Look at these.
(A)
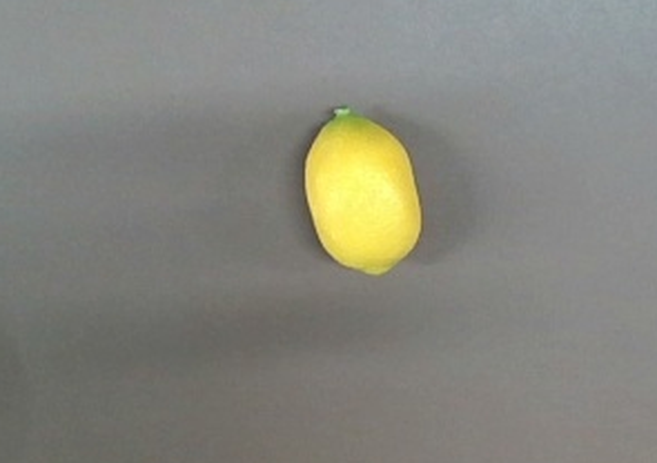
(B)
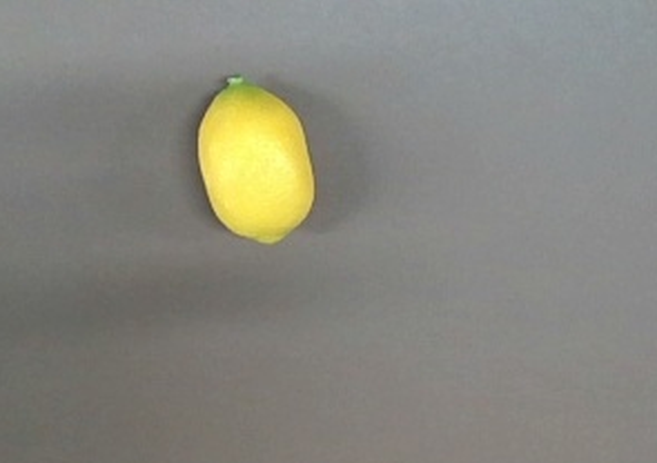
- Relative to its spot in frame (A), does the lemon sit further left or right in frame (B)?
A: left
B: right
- A
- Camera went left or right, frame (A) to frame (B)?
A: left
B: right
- B
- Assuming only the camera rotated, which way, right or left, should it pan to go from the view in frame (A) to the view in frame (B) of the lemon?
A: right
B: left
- A
